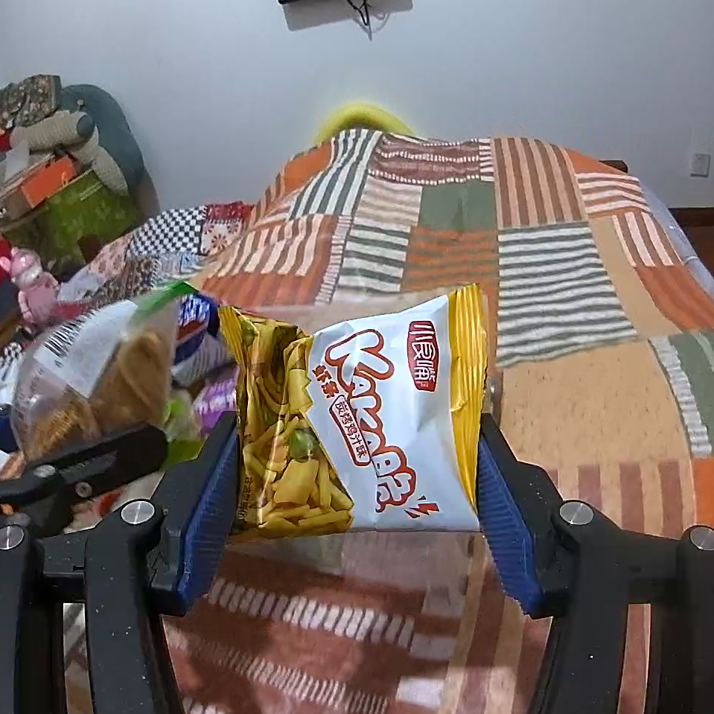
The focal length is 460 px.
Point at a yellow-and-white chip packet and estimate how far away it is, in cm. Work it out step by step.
Location: (359, 418)
Edges: (239, 424), (481, 407)
Size in pixels = sqrt((481 - 239)^2 + (424 - 407)^2) = 243 px
Real size ≈ 5.7 cm
Depth = focal length * real size / size in pixels = 460 * 5.7 / 243 = 10.8 cm
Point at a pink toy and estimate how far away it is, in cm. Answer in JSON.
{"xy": [37, 287], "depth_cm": 95.7}
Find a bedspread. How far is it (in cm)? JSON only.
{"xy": [356, 657], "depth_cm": 16.9}
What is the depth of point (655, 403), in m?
0.234
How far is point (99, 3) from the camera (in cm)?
127.9
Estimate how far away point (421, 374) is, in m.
0.106
